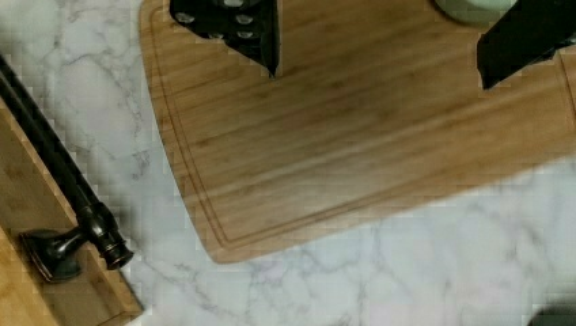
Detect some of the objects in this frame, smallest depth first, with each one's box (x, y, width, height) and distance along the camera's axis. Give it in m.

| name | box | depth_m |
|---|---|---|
| wooden drawer | [0, 99, 141, 227] | 0.389 |
| wooden cutting board | [140, 0, 436, 262] | 0.430 |

